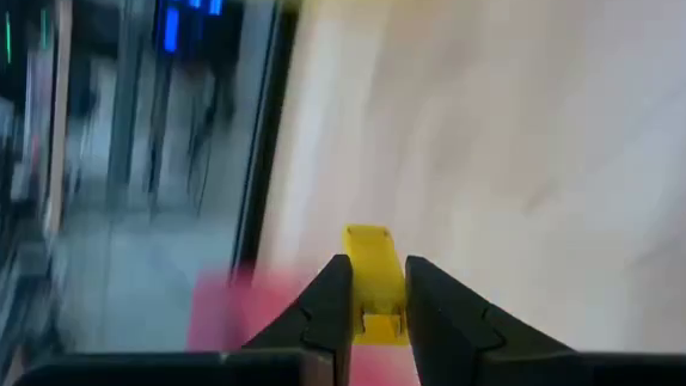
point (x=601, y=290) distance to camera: 17 cm
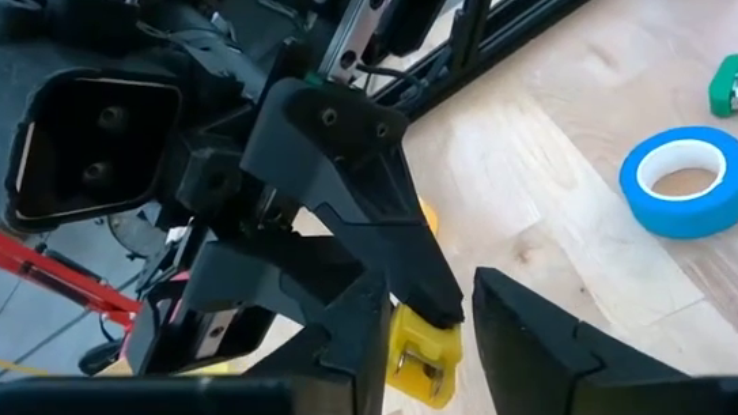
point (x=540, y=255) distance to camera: 29 cm
